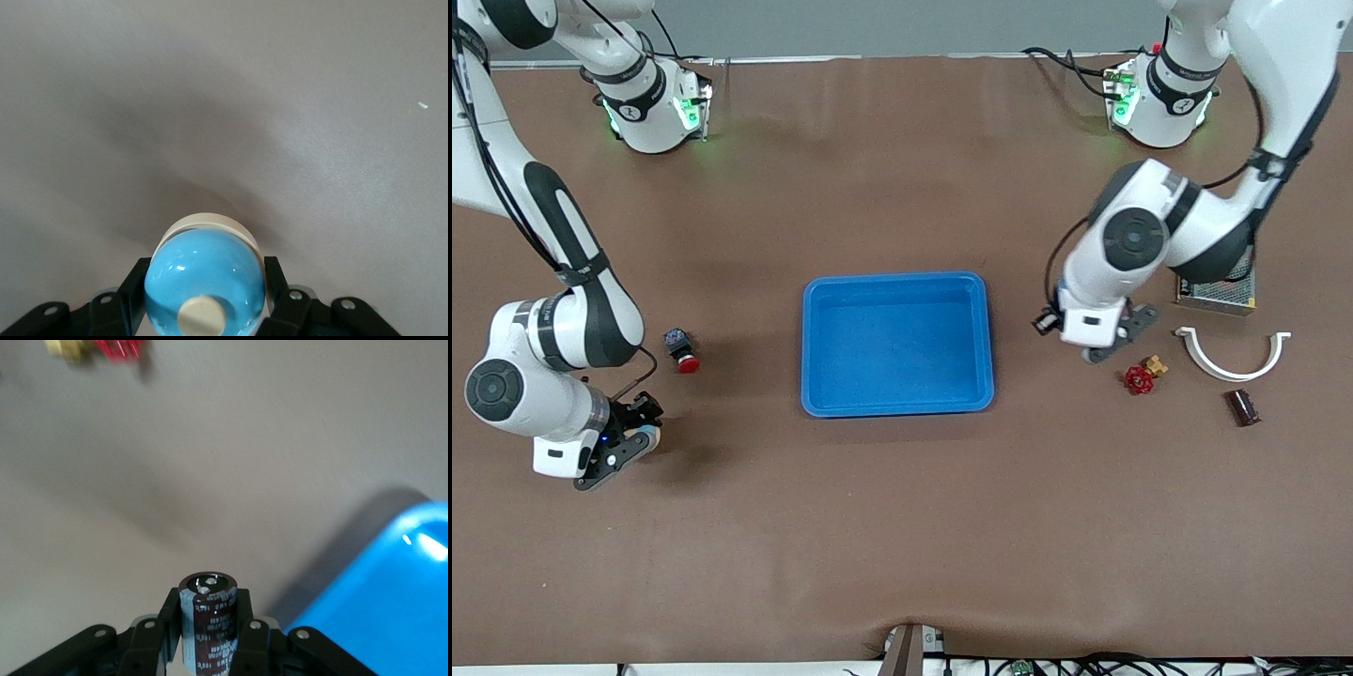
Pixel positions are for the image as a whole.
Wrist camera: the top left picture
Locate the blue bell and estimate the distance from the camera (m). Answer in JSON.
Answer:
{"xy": [204, 281], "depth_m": 0.116}

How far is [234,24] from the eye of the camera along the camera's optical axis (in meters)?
0.167

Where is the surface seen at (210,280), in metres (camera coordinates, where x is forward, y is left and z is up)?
(0.116, 0.007, -0.048)

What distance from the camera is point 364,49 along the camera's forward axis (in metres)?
0.164

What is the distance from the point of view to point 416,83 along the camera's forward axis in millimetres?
164

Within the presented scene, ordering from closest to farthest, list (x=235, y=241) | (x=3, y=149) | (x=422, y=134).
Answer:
(x=235, y=241), (x=422, y=134), (x=3, y=149)

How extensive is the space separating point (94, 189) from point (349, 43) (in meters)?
0.193

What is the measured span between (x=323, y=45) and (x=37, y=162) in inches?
8.13

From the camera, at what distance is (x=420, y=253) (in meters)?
0.180

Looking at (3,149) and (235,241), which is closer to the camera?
(235,241)

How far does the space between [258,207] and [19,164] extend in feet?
0.559

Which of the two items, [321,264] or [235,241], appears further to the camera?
[321,264]

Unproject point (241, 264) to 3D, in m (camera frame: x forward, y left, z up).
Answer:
(0.123, -0.007, -0.044)

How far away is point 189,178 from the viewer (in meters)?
0.183

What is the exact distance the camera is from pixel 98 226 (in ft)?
0.633

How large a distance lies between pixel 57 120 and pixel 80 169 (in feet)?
0.120

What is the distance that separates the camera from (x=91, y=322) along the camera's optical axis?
0.310 ft

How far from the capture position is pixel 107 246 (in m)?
0.195
